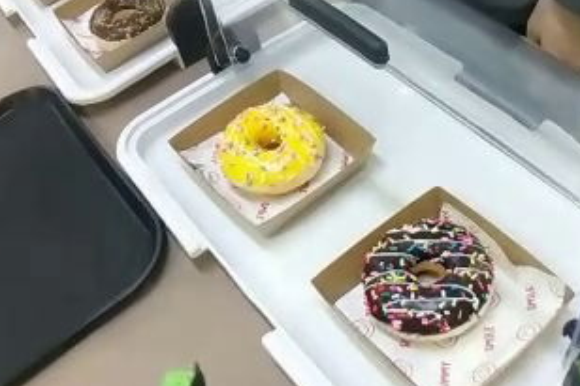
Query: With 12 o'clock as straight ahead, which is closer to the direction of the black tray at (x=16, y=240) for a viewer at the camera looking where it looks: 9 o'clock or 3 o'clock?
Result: 9 o'clock
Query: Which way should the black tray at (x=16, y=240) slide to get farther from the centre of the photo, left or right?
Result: Left
